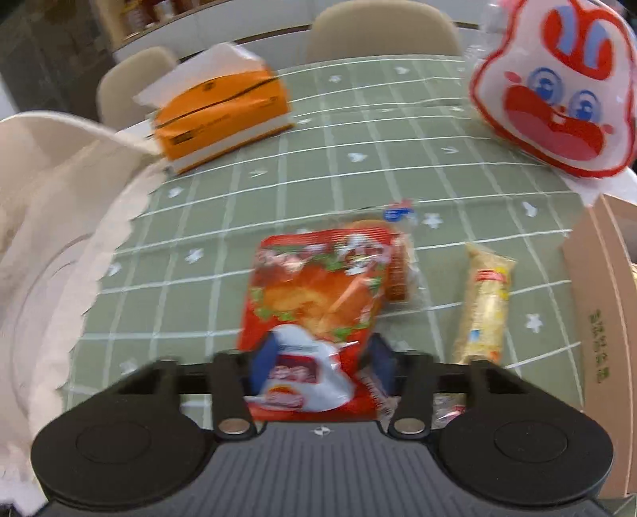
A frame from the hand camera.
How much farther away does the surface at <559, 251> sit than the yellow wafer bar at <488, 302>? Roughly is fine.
The surface at <559, 251> is farther by 31 millimetres.
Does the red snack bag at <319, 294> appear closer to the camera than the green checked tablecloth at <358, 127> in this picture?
Yes.
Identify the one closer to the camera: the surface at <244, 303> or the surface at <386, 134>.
Closer: the surface at <244, 303>
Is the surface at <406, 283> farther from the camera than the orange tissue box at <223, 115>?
No.
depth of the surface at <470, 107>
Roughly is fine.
Somewhere near 316 millimetres.
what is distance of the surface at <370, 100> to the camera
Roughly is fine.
Somewhere near 347 millimetres.
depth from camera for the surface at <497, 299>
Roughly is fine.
160 millimetres.
